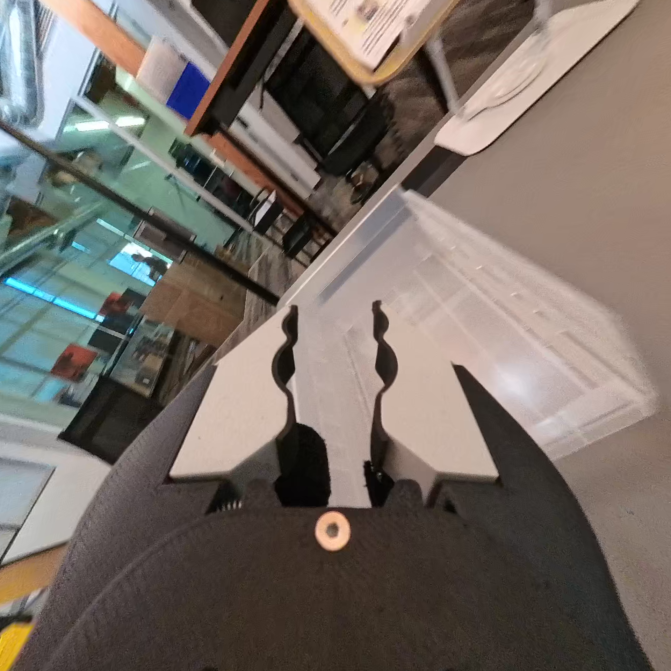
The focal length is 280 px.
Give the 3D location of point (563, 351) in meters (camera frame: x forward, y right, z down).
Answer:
(0.221, 0.179, 0.013)

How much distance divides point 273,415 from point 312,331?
0.330 m

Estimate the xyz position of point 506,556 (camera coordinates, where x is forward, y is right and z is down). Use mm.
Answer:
(46, 28, 36)

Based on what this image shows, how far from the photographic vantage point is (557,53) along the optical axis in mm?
385

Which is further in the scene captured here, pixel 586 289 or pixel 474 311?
pixel 474 311

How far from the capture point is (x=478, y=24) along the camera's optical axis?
253.0cm

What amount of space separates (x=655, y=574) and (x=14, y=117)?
4.084m

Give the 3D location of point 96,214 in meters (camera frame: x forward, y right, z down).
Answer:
(4.396, -3.736, -1.886)

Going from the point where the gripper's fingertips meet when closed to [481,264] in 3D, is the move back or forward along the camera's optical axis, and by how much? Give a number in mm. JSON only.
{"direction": "forward", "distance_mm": 103}

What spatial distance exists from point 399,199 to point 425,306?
0.139 metres

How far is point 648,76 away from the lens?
27.7cm

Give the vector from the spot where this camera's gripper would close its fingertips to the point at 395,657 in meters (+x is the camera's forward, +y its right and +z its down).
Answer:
(-0.115, 0.008, 0.058)

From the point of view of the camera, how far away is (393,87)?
3.507m

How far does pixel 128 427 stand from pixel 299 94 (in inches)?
84.07

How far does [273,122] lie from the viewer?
338.9cm

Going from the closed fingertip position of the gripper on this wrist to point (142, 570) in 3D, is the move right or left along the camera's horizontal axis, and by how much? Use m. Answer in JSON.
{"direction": "left", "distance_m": 0.031}

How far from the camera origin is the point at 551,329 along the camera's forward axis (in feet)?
0.751

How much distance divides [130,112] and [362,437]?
15.987ft

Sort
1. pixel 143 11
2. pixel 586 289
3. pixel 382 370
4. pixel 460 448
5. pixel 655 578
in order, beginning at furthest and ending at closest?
pixel 143 11 → pixel 586 289 → pixel 655 578 → pixel 382 370 → pixel 460 448

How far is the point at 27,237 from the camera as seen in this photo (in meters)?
4.365

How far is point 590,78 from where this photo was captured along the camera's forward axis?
330mm

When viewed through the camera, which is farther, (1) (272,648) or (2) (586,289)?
(2) (586,289)

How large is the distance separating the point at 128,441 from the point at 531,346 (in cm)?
153.9

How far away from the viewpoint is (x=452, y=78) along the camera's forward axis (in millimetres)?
2401

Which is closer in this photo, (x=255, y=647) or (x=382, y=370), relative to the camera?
(x=255, y=647)

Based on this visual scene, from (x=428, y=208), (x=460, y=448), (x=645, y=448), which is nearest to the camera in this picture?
(x=460, y=448)

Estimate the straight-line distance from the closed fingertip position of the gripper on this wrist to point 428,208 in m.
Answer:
0.194
